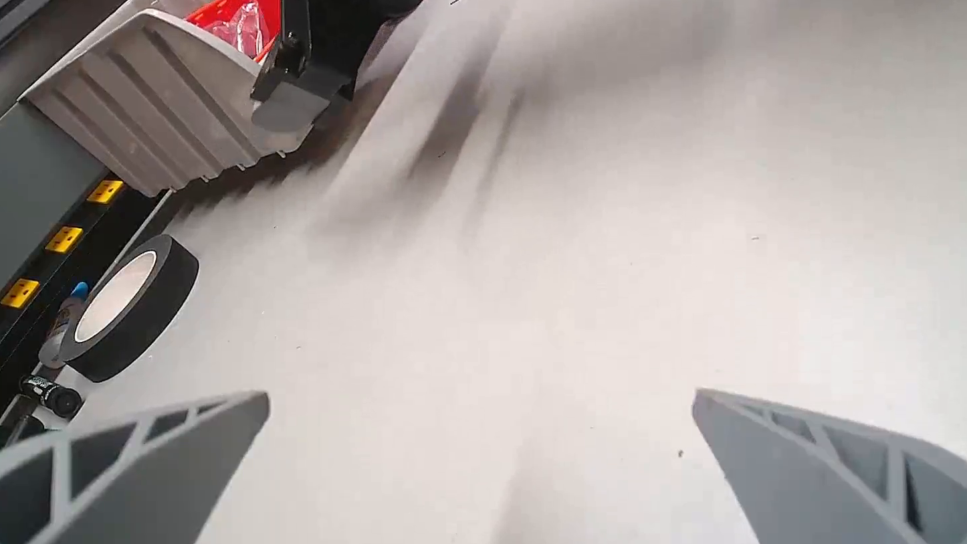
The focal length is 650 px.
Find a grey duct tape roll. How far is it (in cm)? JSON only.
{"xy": [136, 303], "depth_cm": 39.8}
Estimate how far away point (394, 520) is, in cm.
19.6
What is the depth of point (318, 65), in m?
0.299
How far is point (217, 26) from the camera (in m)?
0.488
